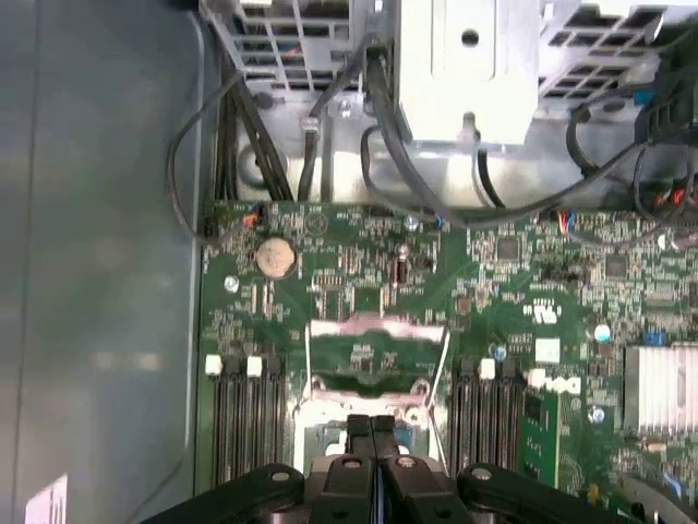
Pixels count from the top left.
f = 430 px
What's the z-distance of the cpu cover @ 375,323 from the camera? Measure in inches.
8.9 inches
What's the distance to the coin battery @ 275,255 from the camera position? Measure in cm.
22.4 centimetres
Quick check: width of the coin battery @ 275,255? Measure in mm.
21 millimetres
